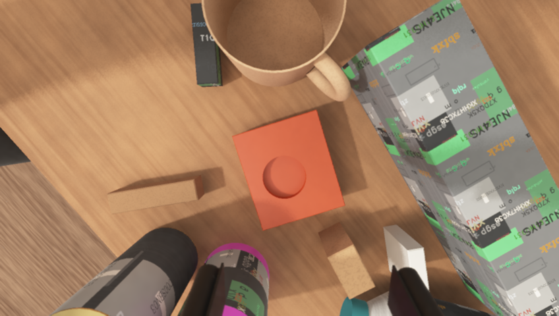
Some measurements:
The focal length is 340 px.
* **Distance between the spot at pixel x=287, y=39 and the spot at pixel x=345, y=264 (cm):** 17.5 cm
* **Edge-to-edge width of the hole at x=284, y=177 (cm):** 3.3 cm
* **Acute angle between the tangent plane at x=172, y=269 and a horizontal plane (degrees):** 90 deg
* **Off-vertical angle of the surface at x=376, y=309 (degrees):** 17 deg
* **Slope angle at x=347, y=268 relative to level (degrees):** 0 deg
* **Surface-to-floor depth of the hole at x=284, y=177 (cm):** 0.7 cm
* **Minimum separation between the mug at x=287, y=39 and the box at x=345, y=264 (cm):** 9.8 cm
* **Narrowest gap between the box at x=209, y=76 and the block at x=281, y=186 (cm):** 4.1 cm
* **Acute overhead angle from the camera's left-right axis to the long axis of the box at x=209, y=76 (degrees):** 87 deg
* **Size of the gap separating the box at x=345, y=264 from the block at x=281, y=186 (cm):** 2.0 cm
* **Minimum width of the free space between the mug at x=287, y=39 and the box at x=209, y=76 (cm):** 0.5 cm
